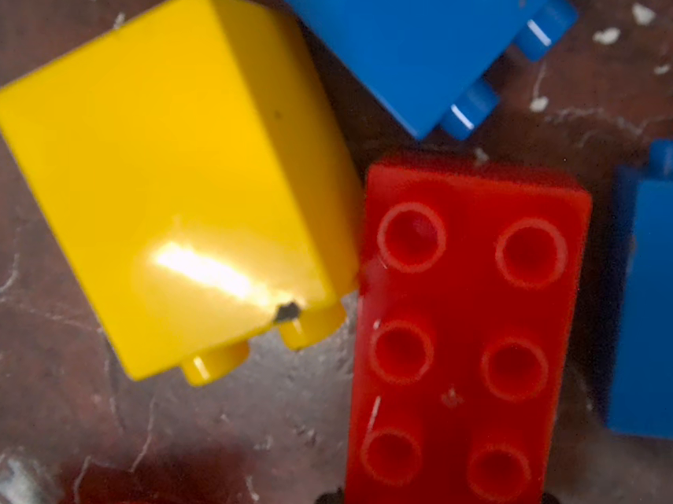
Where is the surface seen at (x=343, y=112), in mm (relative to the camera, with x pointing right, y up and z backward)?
(2, 23, -93)

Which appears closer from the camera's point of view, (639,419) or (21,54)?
(639,419)

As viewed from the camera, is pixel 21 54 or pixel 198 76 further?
pixel 21 54

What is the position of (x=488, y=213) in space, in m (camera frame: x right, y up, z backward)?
(0.021, 0.005, -0.071)

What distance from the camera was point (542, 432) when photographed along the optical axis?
0.08 meters

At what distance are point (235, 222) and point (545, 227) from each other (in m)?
0.04

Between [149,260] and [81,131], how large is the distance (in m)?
0.02

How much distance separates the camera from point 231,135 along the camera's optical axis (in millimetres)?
66

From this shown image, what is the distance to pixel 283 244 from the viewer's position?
2.69 inches

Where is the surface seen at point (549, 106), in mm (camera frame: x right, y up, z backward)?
(36, 23, -83)

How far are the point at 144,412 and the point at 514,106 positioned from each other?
0.10 meters

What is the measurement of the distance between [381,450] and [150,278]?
4.2cm

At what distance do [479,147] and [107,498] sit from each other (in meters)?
0.11

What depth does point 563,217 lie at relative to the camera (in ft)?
0.23

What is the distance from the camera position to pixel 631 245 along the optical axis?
2.81 inches

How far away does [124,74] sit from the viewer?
0.07 metres

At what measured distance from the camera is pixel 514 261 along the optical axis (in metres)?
0.07

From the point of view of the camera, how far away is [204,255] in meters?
0.07

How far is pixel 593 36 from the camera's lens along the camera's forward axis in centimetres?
7.8
